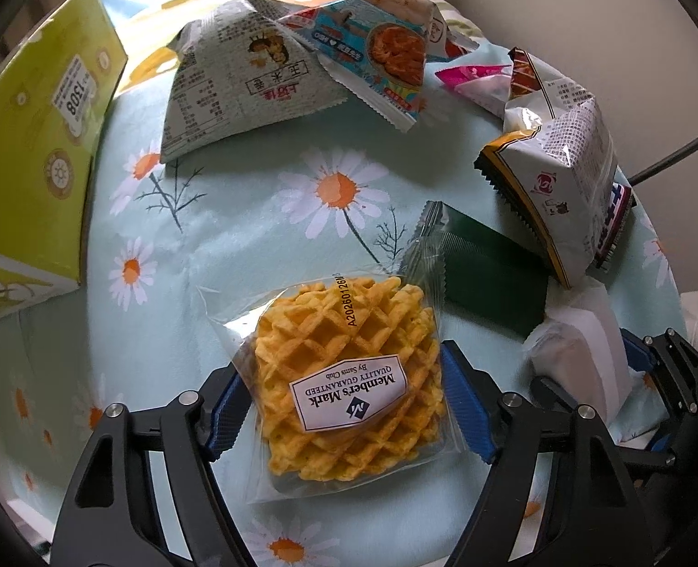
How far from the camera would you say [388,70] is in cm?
11.6

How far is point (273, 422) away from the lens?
0.076m

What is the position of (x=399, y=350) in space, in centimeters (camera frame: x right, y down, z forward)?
(1.7, 2.3, 9.1)

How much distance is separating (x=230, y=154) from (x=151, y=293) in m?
0.090

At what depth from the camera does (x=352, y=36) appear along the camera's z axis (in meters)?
0.107

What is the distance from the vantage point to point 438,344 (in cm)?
10.3

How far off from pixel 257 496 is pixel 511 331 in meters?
0.153

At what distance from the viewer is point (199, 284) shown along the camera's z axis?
0.123 meters

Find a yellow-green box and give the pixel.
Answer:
(36,159)

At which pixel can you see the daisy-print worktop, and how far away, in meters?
(242, 228), 0.131 meters

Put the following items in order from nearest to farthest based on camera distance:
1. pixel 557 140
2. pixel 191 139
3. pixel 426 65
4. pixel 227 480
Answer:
1. pixel 557 140
2. pixel 227 480
3. pixel 191 139
4. pixel 426 65

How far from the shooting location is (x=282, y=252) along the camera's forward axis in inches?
5.10

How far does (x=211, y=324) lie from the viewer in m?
0.119

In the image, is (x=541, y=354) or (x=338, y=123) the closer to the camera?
(x=541, y=354)

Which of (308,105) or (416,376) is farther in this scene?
(308,105)

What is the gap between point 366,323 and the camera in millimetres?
90

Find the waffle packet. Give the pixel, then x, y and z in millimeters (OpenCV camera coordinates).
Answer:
[346, 388], at (-1, 30, 77)

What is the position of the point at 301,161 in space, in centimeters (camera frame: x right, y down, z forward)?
(-2.6, -6.7, 14.4)

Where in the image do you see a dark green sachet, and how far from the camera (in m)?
(488, 283), 0.129 m

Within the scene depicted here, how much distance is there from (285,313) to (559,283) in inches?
5.89

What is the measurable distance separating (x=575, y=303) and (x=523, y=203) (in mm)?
70
